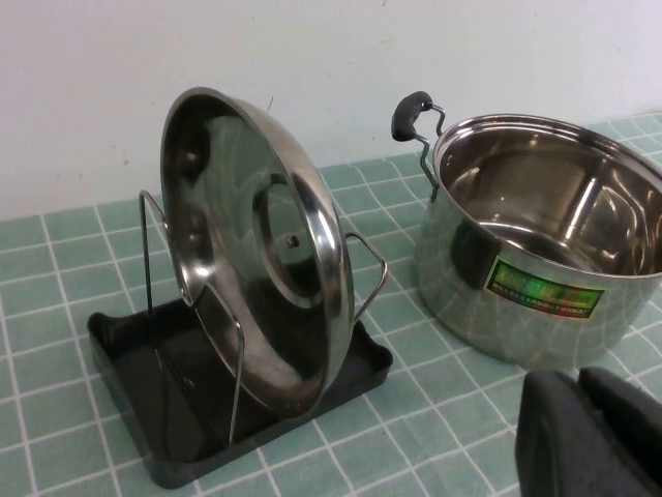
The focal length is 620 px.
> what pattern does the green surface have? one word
Grid
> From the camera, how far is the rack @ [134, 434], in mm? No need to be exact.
About 452 millimetres from the camera.
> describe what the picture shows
A metal-rimmed glass lid stands in a black rack with wire supports, next to an open stainless steel pot, with part of a dark gripper at the bottom right.
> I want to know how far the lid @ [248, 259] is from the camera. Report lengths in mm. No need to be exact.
467 millimetres, roughly.
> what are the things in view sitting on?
They're on a green surface with pale grid lines, up against a white wall.
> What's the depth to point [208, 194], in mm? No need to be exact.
It's about 458 millimetres away.
